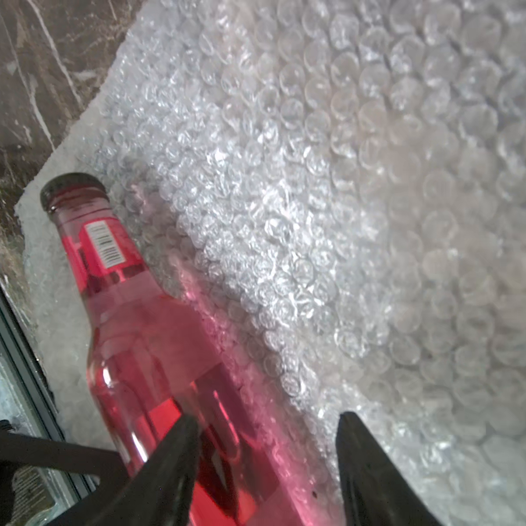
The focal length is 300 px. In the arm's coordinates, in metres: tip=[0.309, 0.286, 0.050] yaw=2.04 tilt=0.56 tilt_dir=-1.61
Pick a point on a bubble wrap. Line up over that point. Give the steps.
Bubble wrap: at (401, 183)
Spot straight below the gripper: (311, 369)
Error right in the image ≈ 0.029 m
Error up in the image ≈ 0.074 m
Image right, in the arm's axes = (cos(yaw), sin(yaw)) = (cos(2.04), sin(2.04)) = (-0.452, 0.892)
Image up, in the arm's axes = (-sin(yaw), cos(yaw)) = (-0.892, -0.452)
Move = error right × image right + error up × image up = 0.029 × (-0.452, 0.892) + 0.074 × (-0.892, -0.452) = (-0.079, -0.008) m
Goal = tip + move = (0.309, 0.286) + (-0.079, -0.008) = (0.230, 0.278) m
Distance to move = √((-0.079)² + (-0.008)²) = 0.079 m
Lined up already (within 0.02 m)? 0.079 ≥ 0.02, so no
